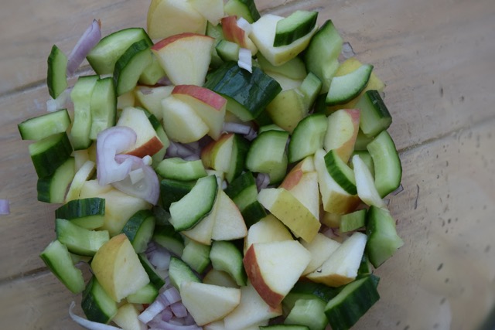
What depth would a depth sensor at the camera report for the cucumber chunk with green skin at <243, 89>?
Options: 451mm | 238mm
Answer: 451mm
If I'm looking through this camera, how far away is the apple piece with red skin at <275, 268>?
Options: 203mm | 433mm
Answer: 433mm
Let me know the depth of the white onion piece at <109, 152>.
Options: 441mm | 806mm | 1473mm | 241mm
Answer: 441mm
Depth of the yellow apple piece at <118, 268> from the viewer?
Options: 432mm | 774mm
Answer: 432mm
